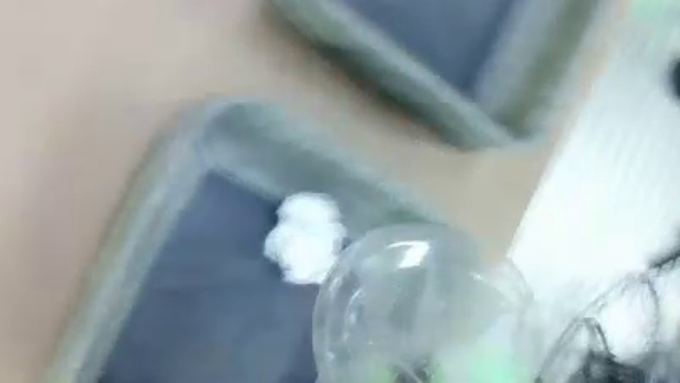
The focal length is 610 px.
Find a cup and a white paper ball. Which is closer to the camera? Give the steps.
Cup: at (417, 330), depth ≈ 12.1 cm
White paper ball: at (304, 237), depth ≈ 42.4 cm
Depths: 12.1 < 42.4
Closer: cup
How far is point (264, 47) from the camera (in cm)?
41.9
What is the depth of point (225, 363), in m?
0.443
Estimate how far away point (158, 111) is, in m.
0.396
